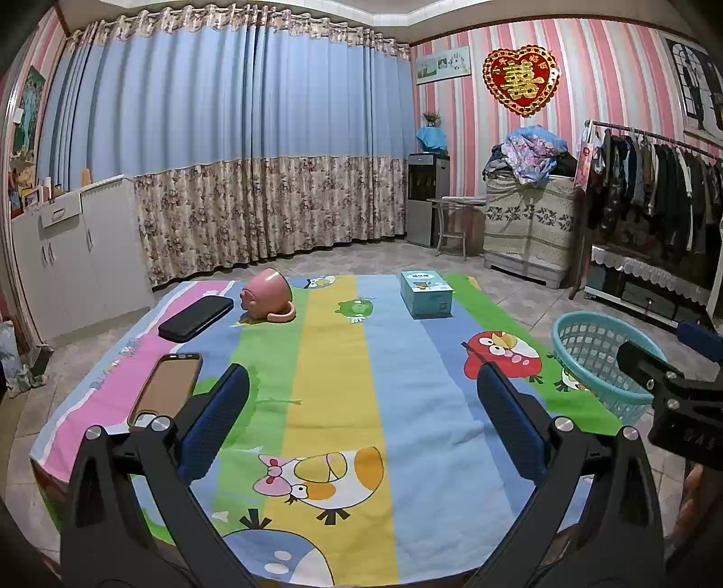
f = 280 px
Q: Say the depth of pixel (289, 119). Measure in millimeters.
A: Roughly 2167 millimeters.
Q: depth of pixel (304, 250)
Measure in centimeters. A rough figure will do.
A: Roughly 283 centimeters.
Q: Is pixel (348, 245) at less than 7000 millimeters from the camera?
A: Yes.
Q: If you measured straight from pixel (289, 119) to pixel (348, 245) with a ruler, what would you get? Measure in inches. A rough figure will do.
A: Roughly 58 inches.
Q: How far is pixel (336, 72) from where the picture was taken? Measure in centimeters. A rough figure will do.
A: Roughly 222 centimeters.
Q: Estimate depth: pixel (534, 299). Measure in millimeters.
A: Roughly 1648 millimeters.
